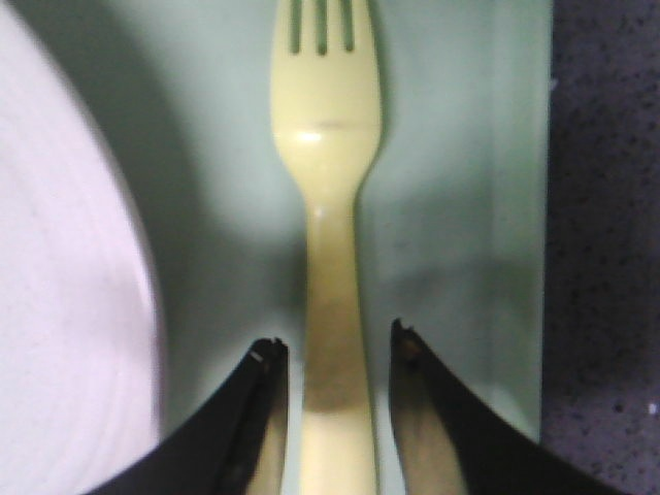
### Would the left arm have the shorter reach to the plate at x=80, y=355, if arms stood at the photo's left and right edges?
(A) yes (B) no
(A) yes

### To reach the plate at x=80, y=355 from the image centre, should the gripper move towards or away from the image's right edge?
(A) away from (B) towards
(A) away from

